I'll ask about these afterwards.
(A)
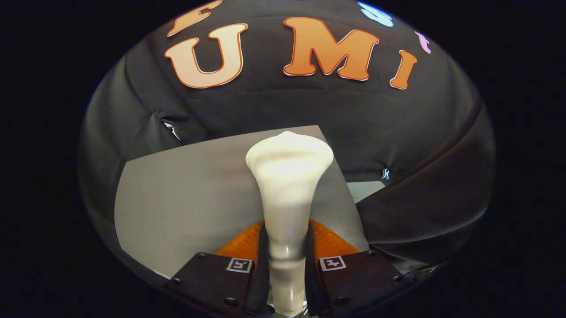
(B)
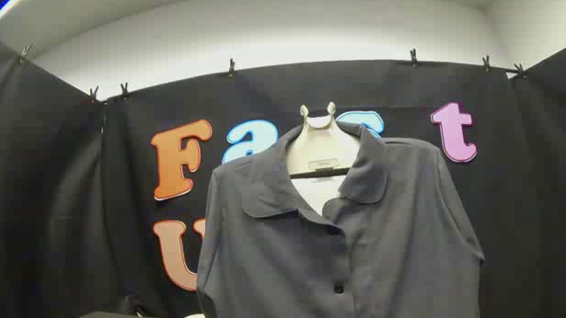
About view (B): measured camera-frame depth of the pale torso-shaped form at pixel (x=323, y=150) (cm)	51.4
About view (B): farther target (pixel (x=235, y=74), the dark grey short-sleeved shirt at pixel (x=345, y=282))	pixel (x=235, y=74)
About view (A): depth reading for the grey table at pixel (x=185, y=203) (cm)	15.9
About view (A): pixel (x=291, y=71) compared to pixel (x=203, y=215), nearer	pixel (x=203, y=215)
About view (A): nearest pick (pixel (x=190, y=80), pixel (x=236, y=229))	pixel (x=236, y=229)
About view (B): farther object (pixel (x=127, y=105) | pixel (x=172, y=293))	pixel (x=127, y=105)
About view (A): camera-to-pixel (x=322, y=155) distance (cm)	17.9
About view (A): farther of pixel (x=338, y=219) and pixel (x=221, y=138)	pixel (x=221, y=138)
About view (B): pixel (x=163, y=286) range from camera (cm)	118.4
